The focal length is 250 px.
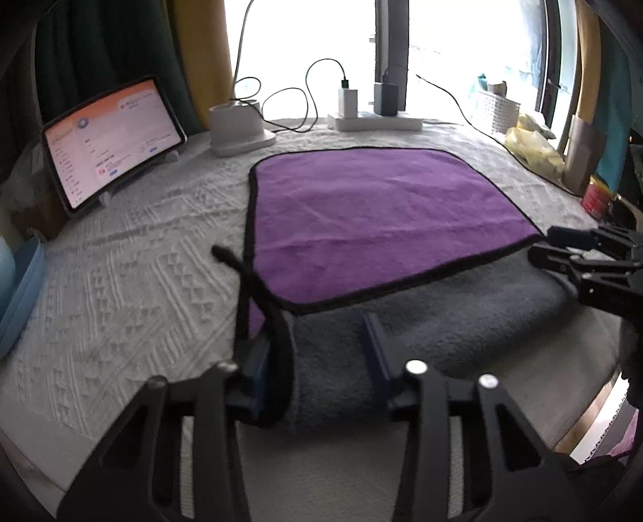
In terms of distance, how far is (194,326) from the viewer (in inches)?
5.32

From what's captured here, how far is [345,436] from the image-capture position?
0.091 m

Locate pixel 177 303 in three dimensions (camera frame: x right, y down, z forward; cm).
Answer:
(-9.7, 3.0, 14.7)

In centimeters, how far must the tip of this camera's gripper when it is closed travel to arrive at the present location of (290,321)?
1.6

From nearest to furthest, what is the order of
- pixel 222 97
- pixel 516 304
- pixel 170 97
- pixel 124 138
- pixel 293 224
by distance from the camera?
pixel 516 304
pixel 293 224
pixel 124 138
pixel 170 97
pixel 222 97

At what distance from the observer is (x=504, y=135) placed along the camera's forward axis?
39.8cm

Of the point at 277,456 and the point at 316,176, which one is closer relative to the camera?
the point at 277,456

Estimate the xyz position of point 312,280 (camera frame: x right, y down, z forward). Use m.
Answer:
(-0.004, 0.013, 0.155)

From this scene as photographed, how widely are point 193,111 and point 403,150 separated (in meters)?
0.407

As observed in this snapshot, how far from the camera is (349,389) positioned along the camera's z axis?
0.341ft

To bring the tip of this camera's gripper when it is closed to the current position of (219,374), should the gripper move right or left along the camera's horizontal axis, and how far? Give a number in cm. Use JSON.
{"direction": "left", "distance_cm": 3.3}

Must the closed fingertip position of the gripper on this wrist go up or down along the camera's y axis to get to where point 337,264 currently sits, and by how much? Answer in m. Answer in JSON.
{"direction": "up", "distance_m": 0.032}

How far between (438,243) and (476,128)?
1.800ft

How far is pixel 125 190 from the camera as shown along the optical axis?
285 millimetres

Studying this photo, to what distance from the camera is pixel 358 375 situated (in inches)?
4.27

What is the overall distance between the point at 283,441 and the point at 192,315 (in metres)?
0.096

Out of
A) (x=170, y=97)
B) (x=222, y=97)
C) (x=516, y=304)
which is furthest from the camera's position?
(x=222, y=97)

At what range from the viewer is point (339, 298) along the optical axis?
14.4 cm

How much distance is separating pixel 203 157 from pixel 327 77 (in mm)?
405

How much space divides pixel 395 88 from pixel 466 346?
0.461 meters

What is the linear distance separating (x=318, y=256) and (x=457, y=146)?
38.5cm

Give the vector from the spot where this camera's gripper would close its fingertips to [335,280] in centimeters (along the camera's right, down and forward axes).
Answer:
(1.0, -2.2, 2.4)

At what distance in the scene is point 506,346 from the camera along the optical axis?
0.107 meters

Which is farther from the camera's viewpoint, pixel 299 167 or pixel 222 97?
pixel 222 97

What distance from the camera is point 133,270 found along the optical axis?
169 millimetres

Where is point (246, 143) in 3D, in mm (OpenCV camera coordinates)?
(-112, -180, 340)

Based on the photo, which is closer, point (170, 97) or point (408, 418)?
point (408, 418)
